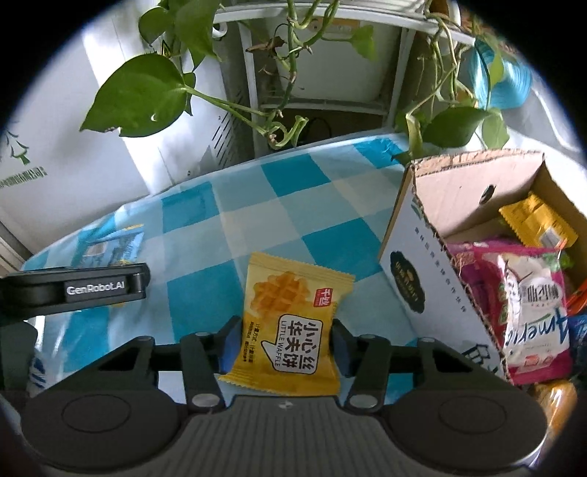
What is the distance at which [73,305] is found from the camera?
0.098 metres

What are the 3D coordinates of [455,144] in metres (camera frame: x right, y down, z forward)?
(0.154, -0.096, 0.198)

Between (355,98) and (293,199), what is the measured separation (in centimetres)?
30.8

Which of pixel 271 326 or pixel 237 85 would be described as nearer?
pixel 271 326

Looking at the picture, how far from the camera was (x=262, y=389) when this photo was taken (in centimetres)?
12.3

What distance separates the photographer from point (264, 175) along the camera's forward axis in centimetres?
26.9

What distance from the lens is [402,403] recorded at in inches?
2.02

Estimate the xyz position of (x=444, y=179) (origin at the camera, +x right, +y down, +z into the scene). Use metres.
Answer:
(0.092, -0.041, 0.133)

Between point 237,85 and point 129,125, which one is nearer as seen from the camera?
point 129,125

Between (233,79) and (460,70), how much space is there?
13.92 inches

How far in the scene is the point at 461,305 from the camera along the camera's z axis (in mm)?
105

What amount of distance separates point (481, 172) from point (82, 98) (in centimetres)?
31.4

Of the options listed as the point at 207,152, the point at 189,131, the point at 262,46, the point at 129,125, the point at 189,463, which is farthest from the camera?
the point at 207,152

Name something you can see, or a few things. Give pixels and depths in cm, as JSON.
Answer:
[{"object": "yellow waffle packet", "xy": [290, 319], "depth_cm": 13.6}, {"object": "cardboard box", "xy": [437, 235], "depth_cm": 11.5}, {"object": "desk", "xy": [294, 191], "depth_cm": 25.1}]

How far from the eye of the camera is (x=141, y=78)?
0.341 ft

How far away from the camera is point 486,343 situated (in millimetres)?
90

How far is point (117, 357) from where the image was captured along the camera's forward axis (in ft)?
0.227

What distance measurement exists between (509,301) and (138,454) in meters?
0.159
